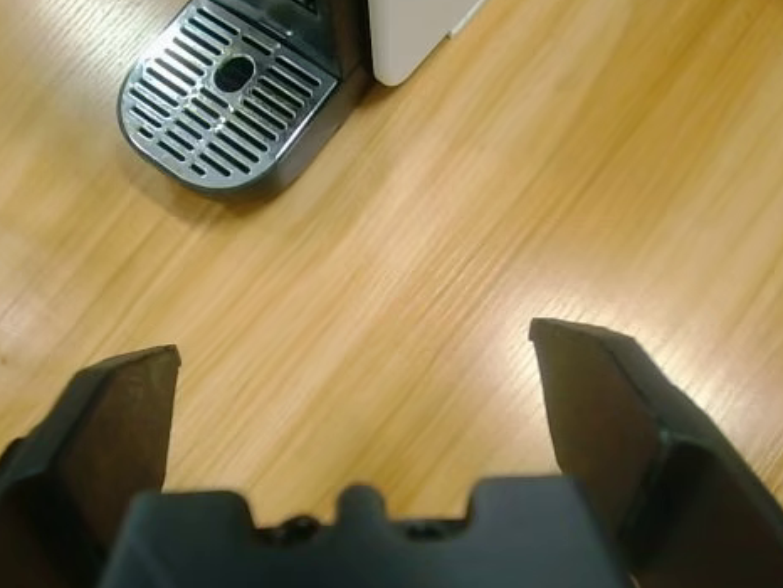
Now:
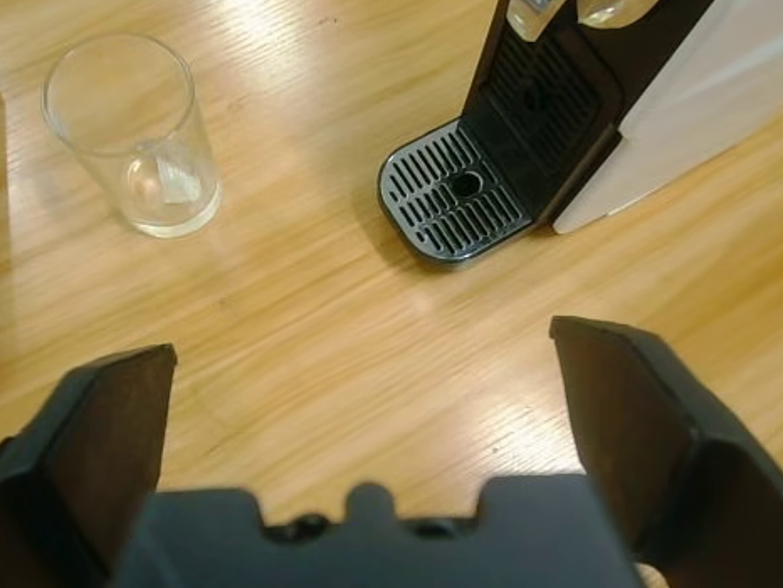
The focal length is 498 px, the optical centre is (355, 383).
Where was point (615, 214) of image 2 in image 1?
[461, 29]
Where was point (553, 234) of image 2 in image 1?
[387, 90]
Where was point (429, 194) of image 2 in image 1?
[190, 108]
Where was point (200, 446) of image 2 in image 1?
hidden
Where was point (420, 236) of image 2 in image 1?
[197, 168]
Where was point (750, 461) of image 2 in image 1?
on the gripper
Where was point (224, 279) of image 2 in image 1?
out of view
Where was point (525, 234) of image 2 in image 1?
[345, 106]
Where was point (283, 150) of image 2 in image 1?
[16, 142]
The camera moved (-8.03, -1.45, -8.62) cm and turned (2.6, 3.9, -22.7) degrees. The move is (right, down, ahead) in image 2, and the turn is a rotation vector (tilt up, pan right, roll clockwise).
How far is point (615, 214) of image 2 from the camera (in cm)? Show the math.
Match in image 1: (461, 29)
Lens distortion: small
Corrected for the turn = (461, 29) rotated by (-2.6, -3.9, 22.7) degrees = (542, 126)
Disparity in y = 126 - 214 = -88 px
Pixels from centre = 126 - 383 = -257 px
Depth = (focal length * move down - pixels from centre * move ahead) / disparity = (498 * (-1.45) - (-257) * (-8.62)) / (-88) = (-722.1 - 2215.34) / (-88) = -2937.44 / (-88) = 33.4 cm
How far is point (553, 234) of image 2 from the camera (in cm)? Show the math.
Match in image 1: (387, 90)
Lens distortion: small
Corrected for the turn = (387, 90) rotated by (-2.6, -3.9, 22.7) degrees = (456, 149)
Disparity in x = 456 - 553 = -97 px
Pixels from centre = 456 - 355 = 101 px
Depth = (focal length * move right - pixels from centre * move ahead) / disparity = (498 * (-8.03) - 101 * (-8.62)) / (-97) = (-3998.94 - (-870.62)) / (-97) = -3128.32 / (-97) = 32.3 cm
